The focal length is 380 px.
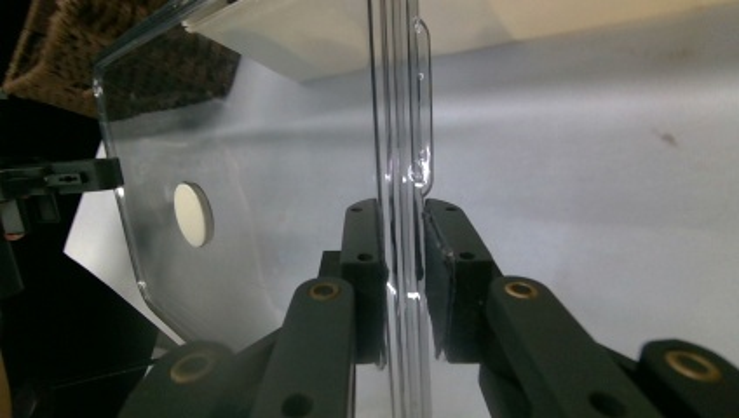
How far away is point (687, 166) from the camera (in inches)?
4.43

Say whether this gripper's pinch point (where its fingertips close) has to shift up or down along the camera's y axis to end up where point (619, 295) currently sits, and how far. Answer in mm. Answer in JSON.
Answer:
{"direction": "down", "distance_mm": 20}

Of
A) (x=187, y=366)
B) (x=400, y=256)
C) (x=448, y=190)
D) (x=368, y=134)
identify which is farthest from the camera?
(x=368, y=134)

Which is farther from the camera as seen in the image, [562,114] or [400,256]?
[562,114]

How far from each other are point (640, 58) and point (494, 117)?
5.2 cm

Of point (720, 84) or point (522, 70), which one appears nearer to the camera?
point (720, 84)

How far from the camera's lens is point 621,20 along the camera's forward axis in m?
0.13

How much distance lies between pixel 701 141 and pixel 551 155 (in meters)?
0.04

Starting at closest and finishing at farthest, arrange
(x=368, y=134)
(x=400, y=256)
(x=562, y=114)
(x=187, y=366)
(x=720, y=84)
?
(x=187, y=366)
(x=400, y=256)
(x=720, y=84)
(x=562, y=114)
(x=368, y=134)

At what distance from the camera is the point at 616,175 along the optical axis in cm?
12.4

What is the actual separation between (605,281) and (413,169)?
0.08 meters

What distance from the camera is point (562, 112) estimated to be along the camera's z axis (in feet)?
0.46

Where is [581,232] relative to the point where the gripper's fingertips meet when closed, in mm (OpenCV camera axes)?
(63, 2, 14)

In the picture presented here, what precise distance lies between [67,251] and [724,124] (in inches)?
28.50

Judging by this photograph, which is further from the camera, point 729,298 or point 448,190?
point 448,190

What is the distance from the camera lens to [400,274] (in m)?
0.09

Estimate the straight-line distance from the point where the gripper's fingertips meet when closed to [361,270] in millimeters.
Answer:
40

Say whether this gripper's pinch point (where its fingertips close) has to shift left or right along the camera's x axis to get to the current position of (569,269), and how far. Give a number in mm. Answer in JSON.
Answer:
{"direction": "right", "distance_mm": 58}

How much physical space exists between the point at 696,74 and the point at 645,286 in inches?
2.68

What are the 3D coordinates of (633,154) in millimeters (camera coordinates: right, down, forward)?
(86, -18, 122)

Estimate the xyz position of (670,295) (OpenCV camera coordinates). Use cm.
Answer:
(8.6, 2.5, 10.8)

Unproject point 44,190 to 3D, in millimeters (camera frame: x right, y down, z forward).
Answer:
(-245, -13, 283)

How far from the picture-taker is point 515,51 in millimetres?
157

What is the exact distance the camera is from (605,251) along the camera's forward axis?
12.1 cm

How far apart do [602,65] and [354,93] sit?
123mm

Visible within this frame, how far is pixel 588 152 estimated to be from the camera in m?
0.13

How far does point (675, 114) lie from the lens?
118 mm
